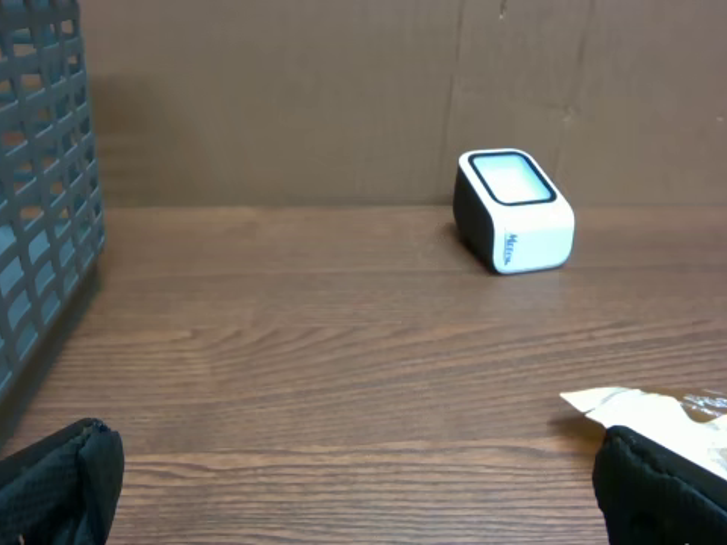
Query: Is pixel x=380, y=253 at a shallower depth than pixel x=576, y=509?
Result: no
Query: Any idea how far pixel x=356, y=485 is from pixel x=453, y=267? A rough figure will do.
Result: 27cm
Query: what depth is pixel x=227, y=302 at
A rough figure will do.
Result: 43cm
Query: Say how far pixel x=380, y=253 is from pixel x=26, y=196. A rough figure will do.
Result: 32cm
Query: quick q: pixel x=356, y=485 farther from cam than pixel x=453, y=267?
Result: no
